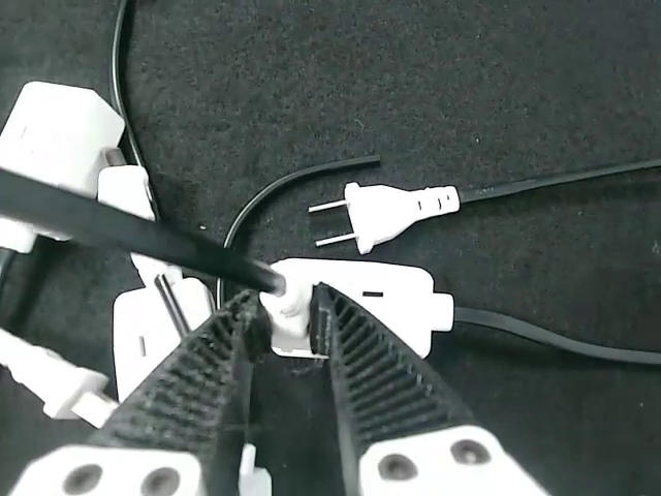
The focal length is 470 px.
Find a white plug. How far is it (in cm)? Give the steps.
Location: (382, 211)
Opposite edges: (383, 241), (384, 186)
Size in the image = √((384 − 383)² + (241 − 186)²) = 55 px
True size ≈ 1.9 cm
Distance from the camera = focal length × true size / size in the image = 470 × 1.9 / 55 = 16.2 cm
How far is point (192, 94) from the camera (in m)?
0.178
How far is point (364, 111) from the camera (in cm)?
17.8
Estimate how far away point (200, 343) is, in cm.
10.3
